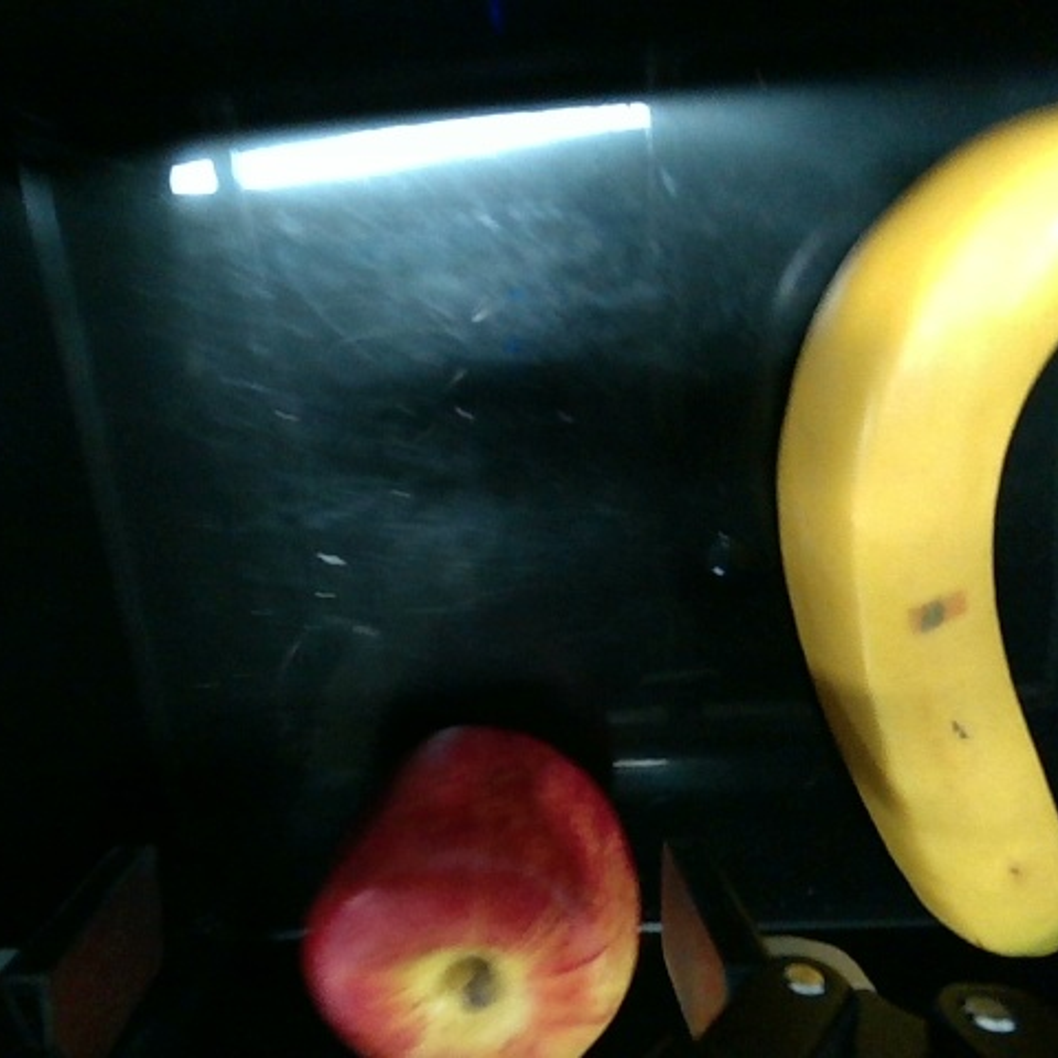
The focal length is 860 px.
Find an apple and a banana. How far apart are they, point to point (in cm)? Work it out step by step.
Apple: at (474, 924), depth ~ 16.4 cm
Banana: at (940, 320), depth ~ 15.0 cm
Difference across the image ~ 14.0 cm
Depth difference = 16.4 - 15.0 = 1.4 cm
Distance = sqrt(difference across the image**2 + depth difference**2) = sqrt(14.0**2 + 1.4**2) = 14.1 cm
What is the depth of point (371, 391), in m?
0.192
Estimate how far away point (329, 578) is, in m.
0.206
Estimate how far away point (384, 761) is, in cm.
22.1
